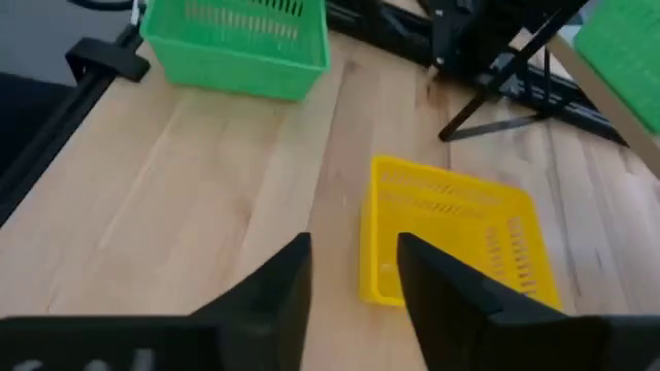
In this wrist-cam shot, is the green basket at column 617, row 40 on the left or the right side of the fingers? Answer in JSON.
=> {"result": "right"}
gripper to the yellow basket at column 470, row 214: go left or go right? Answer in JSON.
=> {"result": "right"}
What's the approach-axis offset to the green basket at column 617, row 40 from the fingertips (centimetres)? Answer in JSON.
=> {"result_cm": 15.2}
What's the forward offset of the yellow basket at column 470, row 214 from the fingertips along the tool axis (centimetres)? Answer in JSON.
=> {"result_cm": 19.2}
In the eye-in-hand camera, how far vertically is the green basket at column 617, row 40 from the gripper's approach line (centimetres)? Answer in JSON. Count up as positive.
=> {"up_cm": 7.0}
